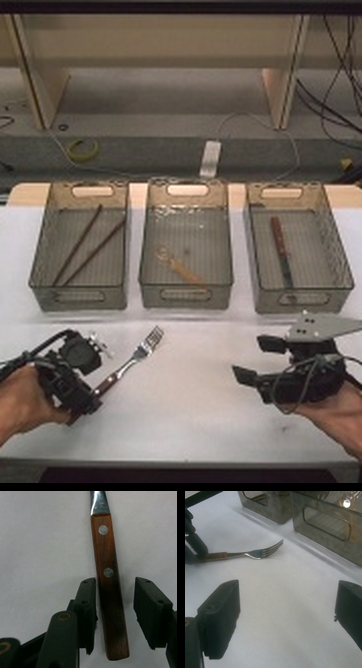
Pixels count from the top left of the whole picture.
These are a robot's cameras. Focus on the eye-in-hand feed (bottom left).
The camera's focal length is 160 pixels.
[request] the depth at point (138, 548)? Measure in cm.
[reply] 11.0 centimeters
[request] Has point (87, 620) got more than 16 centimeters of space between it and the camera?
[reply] No
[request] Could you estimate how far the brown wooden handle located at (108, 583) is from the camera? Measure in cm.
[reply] 9.6 centimeters
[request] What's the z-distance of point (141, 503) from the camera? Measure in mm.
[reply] 107 millimeters
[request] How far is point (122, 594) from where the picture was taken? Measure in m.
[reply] 0.114 meters
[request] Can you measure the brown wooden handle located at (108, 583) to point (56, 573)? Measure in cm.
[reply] 3.9 centimeters
